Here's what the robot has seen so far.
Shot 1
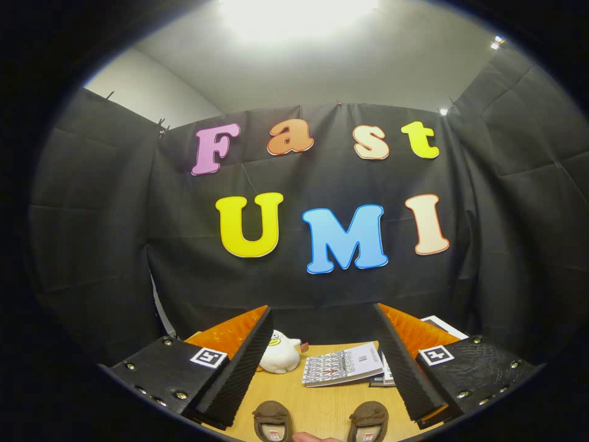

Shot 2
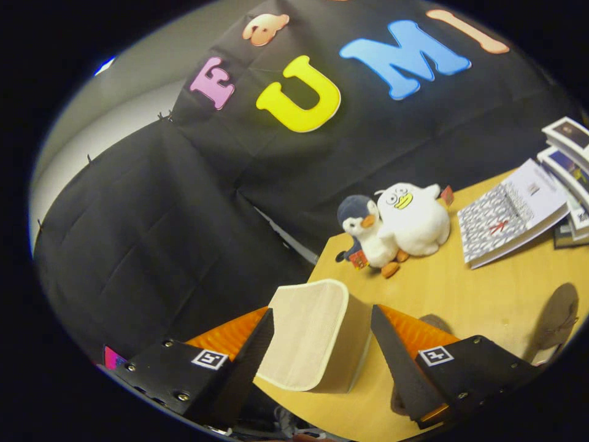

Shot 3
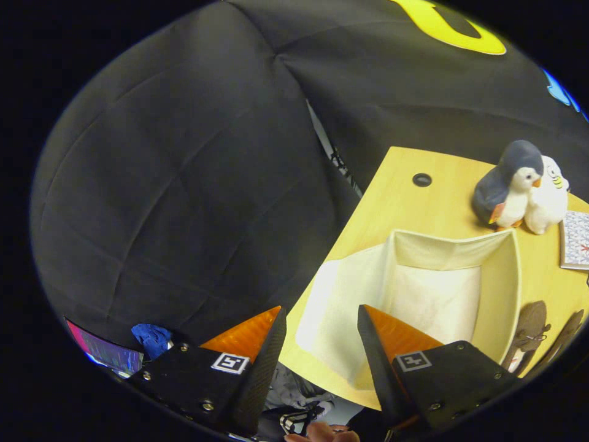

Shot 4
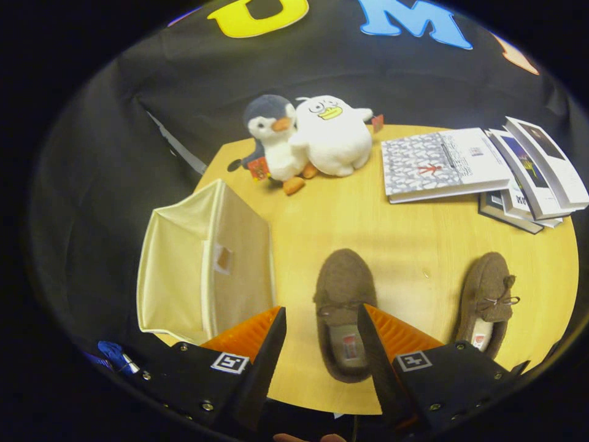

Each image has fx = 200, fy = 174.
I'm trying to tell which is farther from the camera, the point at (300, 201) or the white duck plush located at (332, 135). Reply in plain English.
The point at (300, 201) is farther.
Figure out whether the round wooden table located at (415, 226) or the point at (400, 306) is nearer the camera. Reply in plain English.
That would be the point at (400, 306).
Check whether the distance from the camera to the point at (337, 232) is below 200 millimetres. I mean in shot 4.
no
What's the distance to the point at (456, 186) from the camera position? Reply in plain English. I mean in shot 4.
251 millimetres, roughly.
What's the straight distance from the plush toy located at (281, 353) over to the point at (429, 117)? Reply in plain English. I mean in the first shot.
About 1497 millimetres apart.
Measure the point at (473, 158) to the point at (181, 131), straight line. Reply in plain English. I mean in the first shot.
Estimated: 1759 millimetres.
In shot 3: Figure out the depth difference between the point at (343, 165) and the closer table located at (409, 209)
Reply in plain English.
550 millimetres behind.
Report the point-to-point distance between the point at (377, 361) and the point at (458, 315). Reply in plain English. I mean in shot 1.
592 millimetres
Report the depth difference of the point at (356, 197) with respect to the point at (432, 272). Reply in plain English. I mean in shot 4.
Close to 127 millimetres.
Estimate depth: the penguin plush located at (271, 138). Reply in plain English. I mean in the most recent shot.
Estimated at 356 millimetres.
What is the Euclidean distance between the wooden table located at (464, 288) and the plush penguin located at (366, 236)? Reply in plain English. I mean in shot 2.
Just about 268 millimetres.
